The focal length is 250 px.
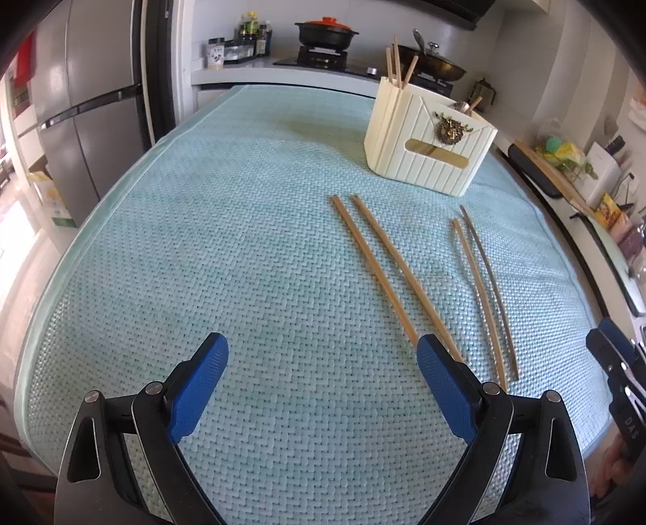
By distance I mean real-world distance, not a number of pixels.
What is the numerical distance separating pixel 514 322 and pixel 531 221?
295 millimetres

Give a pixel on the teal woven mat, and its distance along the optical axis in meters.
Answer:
(242, 242), 0.208 meters

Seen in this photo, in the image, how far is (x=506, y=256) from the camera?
0.855 feet

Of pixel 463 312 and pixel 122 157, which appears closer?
pixel 463 312

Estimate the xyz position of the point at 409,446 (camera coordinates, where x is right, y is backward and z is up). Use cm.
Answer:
(5.6, -12.1, -11.4)

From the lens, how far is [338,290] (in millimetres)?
192

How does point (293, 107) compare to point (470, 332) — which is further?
point (293, 107)

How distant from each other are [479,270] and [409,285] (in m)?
0.104

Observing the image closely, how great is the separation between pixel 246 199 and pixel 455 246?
9.20 inches

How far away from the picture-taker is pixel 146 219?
20.8 cm

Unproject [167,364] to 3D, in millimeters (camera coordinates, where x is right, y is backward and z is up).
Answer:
(-101, -133, -64)

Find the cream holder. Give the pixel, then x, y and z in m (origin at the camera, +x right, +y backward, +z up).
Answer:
[428, 150], at (0.136, -0.269, 0.148)

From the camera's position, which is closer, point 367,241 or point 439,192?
point 367,241

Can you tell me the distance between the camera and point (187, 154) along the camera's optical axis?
289 mm

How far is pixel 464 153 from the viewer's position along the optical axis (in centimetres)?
26.1

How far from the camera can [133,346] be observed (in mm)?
133

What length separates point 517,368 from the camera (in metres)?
0.161

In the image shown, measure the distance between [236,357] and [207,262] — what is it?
8.4 centimetres

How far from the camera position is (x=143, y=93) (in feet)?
1.595
